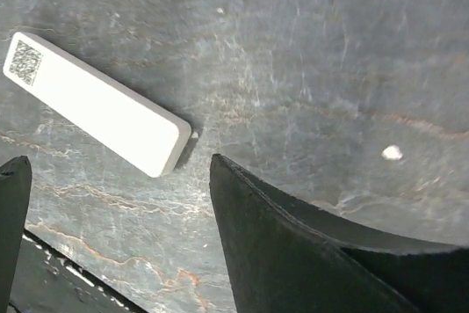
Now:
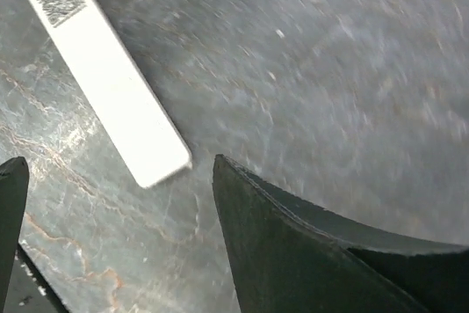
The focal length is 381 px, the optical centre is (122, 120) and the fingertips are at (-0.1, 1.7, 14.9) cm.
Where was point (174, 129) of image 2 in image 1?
[159, 111]
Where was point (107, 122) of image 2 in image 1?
[101, 138]
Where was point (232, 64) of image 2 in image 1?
[182, 24]
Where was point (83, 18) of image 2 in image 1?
[46, 65]
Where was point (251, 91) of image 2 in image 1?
[210, 36]
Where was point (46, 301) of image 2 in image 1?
out of view
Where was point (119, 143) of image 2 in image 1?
[119, 151]
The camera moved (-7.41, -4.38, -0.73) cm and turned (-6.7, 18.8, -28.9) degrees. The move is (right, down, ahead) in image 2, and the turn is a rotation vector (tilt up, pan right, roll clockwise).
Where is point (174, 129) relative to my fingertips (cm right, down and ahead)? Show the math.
In image 1: (159, 111)
Lens distortion: small
With the camera's turn undone = (159, 111) rotated by (6.7, -18.8, 28.9) degrees = (49, 55)
Disparity in x = 49 - 174 = -125 px
Pixels from centre = 49 - 122 = -73 px
Depth = (focal length · move right - pixels from centre · move ahead) / disparity = (381 · (-7.41) - (-73) · (-0.73)) / (-125) = (-2823.21 - 53.29) / (-125) = -2876.5 / (-125) = 23.0 cm
Right of the camera = (x - centre x) · depth / focal length = (174 - 122) · 23.0 / 381 = 3.1 cm
Down from the camera = (y - centre y) · depth / focal length = (129 - 120) · 23.0 / 381 = 0.5 cm
Offset = (right, down, depth) - fingertips = (3.1, 0.5, 23.0) - (-0.1, 1.7, 14.9) = (3.2, -1.2, 8.1) cm
Would closing now pinch that exact spot? no
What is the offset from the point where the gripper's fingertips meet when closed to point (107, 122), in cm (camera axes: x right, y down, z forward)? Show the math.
In image 1: (101, 138)
Lens distortion: small
With the camera's turn undone = (101, 138) rotated by (6.7, -18.8, 28.9) degrees = (-22, 48)
Disparity in x = -22 - 107 = -129 px
Pixels from centre = -22 - 122 = -144 px
Depth = (focal length · move right - pixels from centre · move ahead) / disparity = (381 · (-7.41) - (-144) · (-0.73)) / (-129) = (-2823.21 - 105.12) / (-129) = -2928.33 / (-129) = 22.7 cm
Right of the camera = (x - centre x) · depth / focal length = (107 - 122) · 22.7 / 381 = -0.9 cm
Down from the camera = (y - centre y) · depth / focal length = (122 - 120) · 22.7 / 381 = 0.1 cm
Offset = (right, down, depth) - fingertips = (-0.9, 0.1, 22.7) - (-0.1, 1.7, 14.9) = (-0.8, -1.6, 7.8) cm
Would closing now pinch that exact spot? no
